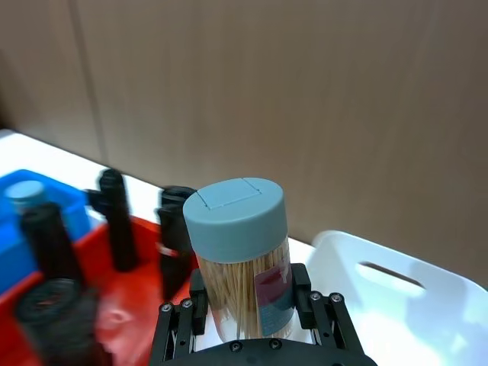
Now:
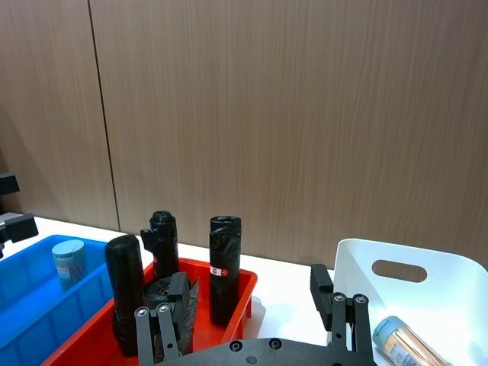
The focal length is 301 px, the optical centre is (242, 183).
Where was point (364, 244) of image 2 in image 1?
[351, 241]
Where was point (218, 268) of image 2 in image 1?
[165, 246]
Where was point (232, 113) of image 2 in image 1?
[220, 46]
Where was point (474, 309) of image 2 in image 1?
[467, 347]
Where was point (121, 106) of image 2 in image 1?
[94, 21]
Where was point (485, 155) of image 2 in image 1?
out of view
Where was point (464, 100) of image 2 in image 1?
out of view
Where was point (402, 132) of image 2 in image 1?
[441, 101]
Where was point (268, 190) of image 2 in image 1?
[257, 148]
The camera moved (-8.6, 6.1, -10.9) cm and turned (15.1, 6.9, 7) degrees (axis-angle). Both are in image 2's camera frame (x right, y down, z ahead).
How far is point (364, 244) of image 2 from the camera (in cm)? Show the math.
Match in image 1: (351, 241)
Lens distortion: small
Corrected for the turn = (351, 241) rotated by (-15.1, -6.9, -7) degrees = (330, 313)
Disparity in y = 313 - 244 = 69 px
Pixels from centre = 313 - 183 = 130 px
Depth = (focal length * move down - pixels from centre * move ahead) / disparity = (301 * 6.1 - 130 * (-10.9)) / 69 = (1836.1 - (-1417)) / 69 = 3253.1 / 69 = 47.1 cm
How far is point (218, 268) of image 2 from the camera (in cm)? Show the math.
Match in image 1: (165, 246)
Lens distortion: small
Corrected for the turn = (165, 246) rotated by (-15.1, -6.9, -7) degrees = (129, 354)
Disparity in x = 129 - 218 = -89 px
Pixels from centre = 129 - 242 = -113 px
Depth = (focal length * move right - pixels from centre * move ahead) / disparity = (301 * (-8.6) - (-113) * (-10.9)) / (-89) = (-2588.6 - 1231.7) / (-89) = -3820.3 / (-89) = 42.9 cm
